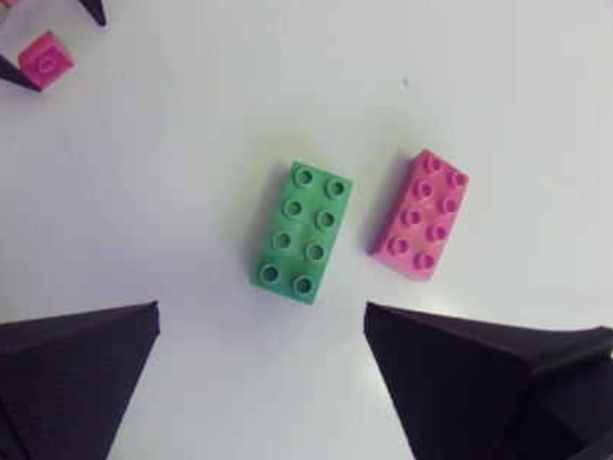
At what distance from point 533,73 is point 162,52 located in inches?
11.30

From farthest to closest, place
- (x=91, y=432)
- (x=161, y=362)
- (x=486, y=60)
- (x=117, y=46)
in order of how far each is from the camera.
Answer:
(x=486, y=60)
(x=117, y=46)
(x=161, y=362)
(x=91, y=432)

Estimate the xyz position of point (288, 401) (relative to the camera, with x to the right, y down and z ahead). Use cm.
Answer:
(-0.8, 9.2, 16.5)

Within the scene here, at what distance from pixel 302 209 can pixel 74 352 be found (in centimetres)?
11.6

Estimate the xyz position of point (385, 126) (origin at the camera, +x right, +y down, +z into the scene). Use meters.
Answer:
(0.048, -0.060, 0.190)

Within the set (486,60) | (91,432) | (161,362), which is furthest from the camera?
(486,60)

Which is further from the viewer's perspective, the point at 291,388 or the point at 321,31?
the point at 321,31

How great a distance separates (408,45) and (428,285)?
0.520 ft

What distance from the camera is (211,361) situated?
16.4 cm

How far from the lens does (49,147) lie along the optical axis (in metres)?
0.171

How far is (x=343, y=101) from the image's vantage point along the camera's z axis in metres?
0.190

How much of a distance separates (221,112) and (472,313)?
0.621ft

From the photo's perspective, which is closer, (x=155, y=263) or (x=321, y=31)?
(x=155, y=263)

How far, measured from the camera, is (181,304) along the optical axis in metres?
0.167

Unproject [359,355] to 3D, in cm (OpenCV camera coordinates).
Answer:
(3.0, 6.7, 17.2)

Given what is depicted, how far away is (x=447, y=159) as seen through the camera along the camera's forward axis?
0.191 meters

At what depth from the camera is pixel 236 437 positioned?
0.159m

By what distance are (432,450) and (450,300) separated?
0.120m

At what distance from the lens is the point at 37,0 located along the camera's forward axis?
0.609ft

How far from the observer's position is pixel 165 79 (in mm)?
183

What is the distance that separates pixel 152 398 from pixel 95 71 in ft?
0.702

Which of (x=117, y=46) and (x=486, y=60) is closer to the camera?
(x=117, y=46)

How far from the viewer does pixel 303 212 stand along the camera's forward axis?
158mm
